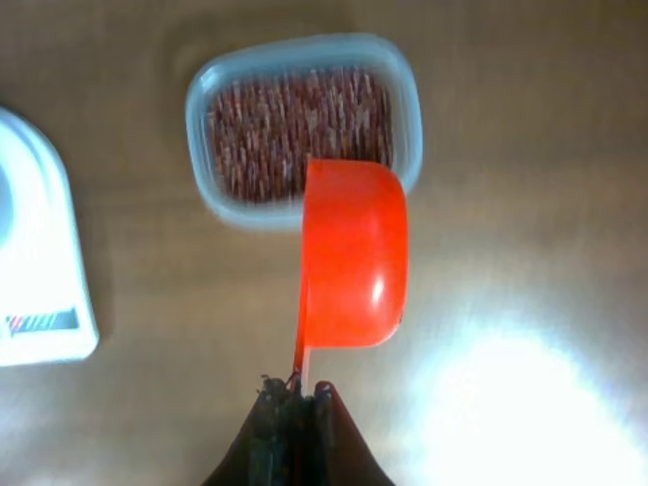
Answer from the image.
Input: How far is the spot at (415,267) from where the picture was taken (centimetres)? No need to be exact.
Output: Approximately 39 cm.
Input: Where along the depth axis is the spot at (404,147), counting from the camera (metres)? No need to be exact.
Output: Approximately 0.32 m.
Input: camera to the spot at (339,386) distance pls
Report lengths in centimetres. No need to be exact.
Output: Approximately 41 cm.
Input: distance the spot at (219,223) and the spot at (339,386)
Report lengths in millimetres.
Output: Approximately 186 mm.
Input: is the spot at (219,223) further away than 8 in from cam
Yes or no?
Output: Yes.
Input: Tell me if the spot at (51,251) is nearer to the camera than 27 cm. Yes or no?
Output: No.
